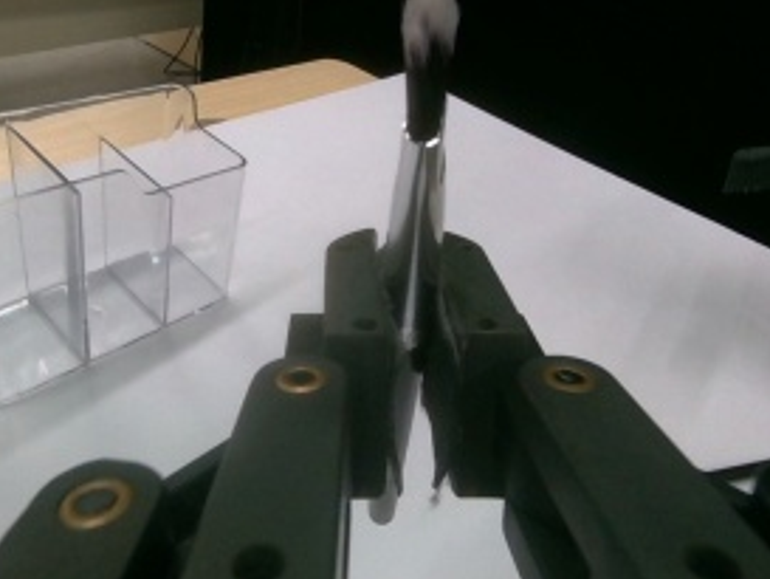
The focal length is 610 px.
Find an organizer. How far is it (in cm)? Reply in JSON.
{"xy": [74, 196], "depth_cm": 21.7}
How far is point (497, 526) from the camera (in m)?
0.26
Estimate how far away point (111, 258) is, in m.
0.25
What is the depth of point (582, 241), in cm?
46.1
